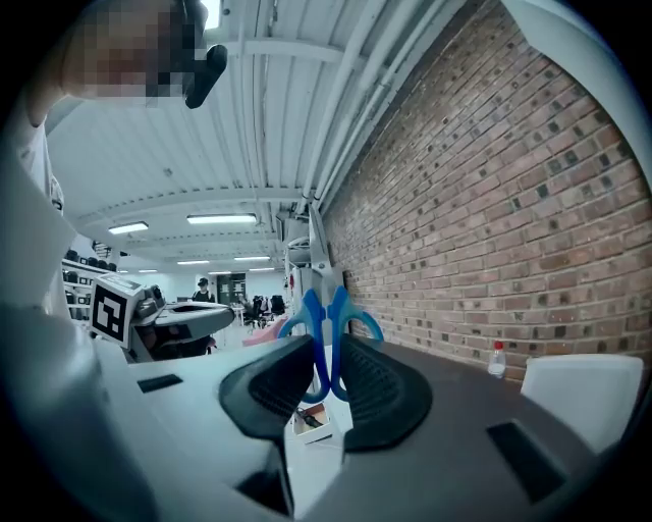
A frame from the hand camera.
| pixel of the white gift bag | White gift bag not found. |
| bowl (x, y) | Not in view. |
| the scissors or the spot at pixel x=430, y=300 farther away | The spot at pixel x=430, y=300. |
